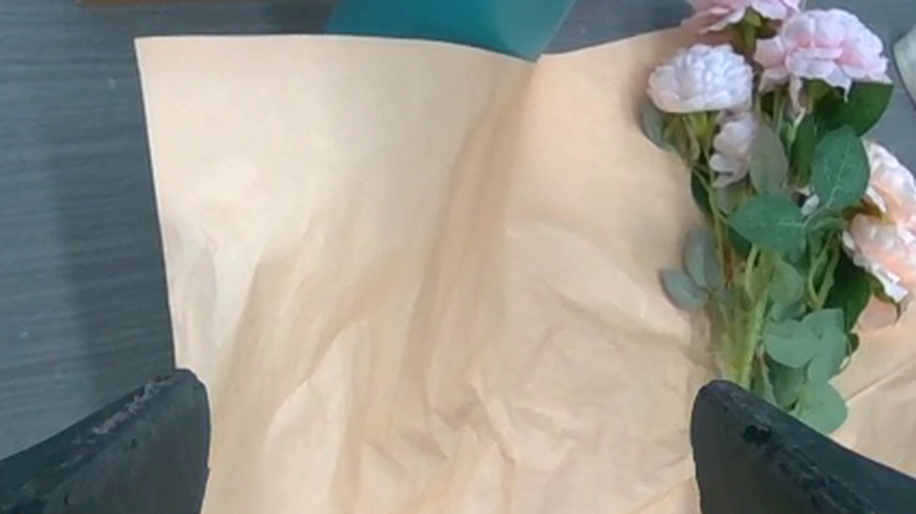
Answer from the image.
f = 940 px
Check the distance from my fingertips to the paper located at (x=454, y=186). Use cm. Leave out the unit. 22
